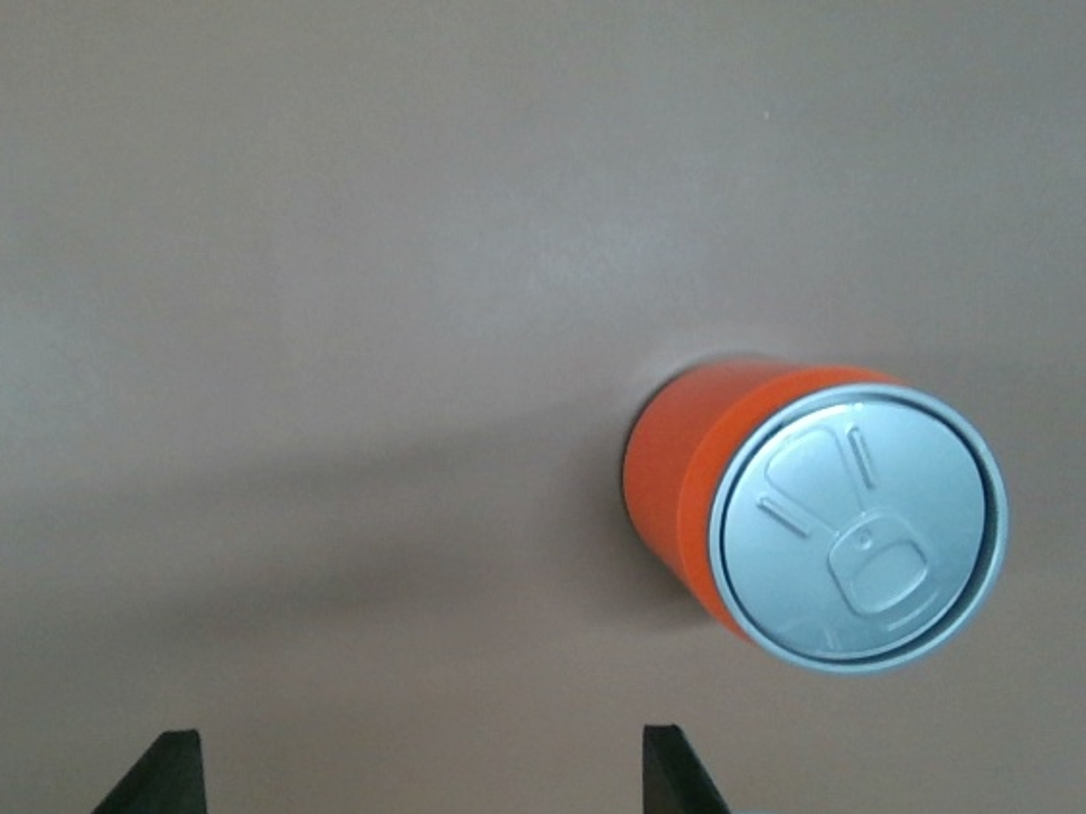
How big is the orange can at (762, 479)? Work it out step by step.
True size ≈ 24.6 cm
Opposite edges: (640, 418), (988, 593)
Size in pixels = √((988 - 640)² + (593 - 418)²) = 390 px
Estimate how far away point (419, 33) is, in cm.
56.2
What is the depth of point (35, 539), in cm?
62.6
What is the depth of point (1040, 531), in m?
0.614
